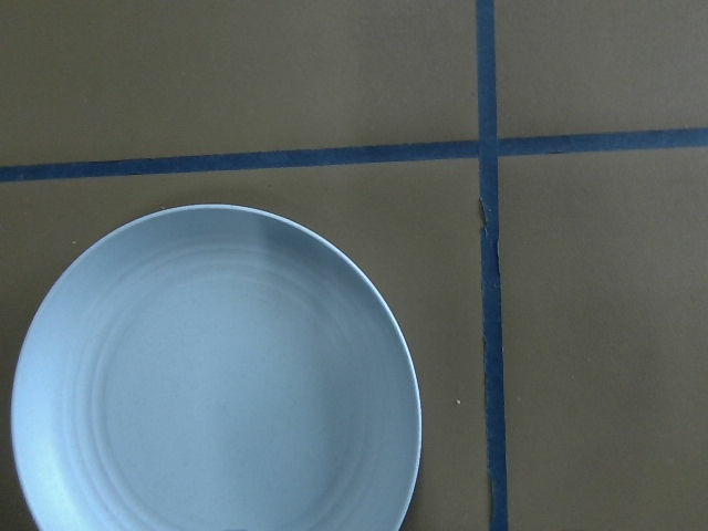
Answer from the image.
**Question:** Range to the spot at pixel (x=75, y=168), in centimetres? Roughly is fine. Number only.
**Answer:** 32

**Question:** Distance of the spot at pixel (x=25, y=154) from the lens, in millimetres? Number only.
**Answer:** 321

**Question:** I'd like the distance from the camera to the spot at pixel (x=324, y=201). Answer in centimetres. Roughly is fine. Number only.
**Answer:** 30

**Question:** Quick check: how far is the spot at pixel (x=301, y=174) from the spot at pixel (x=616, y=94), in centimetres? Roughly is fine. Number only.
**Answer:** 18

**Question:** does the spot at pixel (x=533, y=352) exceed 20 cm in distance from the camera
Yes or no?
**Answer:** Yes

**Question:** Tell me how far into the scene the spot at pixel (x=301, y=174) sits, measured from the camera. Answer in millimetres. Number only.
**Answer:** 298

